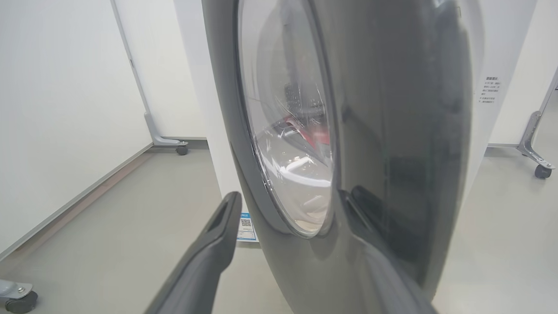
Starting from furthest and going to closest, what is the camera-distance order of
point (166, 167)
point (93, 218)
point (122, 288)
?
point (166, 167)
point (93, 218)
point (122, 288)

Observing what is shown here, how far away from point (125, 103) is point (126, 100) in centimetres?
1.5

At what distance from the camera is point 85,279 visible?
550 mm

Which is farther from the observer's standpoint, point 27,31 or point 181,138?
point 181,138

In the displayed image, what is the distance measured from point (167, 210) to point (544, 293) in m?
1.027

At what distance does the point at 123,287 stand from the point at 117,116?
0.684 metres

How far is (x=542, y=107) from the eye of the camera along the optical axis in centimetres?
86.7

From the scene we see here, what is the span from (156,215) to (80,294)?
27.9cm

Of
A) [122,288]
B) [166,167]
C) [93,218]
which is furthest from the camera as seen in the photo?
[166,167]

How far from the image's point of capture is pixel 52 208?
0.733m

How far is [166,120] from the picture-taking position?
1.099 metres

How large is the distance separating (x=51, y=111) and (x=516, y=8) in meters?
1.114

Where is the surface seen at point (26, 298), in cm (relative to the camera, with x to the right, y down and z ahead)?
(-56.6, 31.6, 48.8)

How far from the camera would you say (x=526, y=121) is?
2.981 feet

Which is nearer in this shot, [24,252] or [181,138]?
[24,252]

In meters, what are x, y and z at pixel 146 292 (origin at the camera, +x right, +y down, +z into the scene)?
(-0.306, 0.314, 0.530)

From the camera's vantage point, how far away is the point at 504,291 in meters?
0.483

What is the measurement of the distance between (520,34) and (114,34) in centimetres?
116.7

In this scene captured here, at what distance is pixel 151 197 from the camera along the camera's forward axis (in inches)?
33.00

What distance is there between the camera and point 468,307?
1.515ft

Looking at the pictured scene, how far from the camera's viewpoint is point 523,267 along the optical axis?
53.7 cm

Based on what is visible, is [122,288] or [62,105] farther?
[62,105]

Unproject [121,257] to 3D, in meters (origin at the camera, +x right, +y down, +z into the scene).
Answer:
(-0.416, 0.267, 0.610)
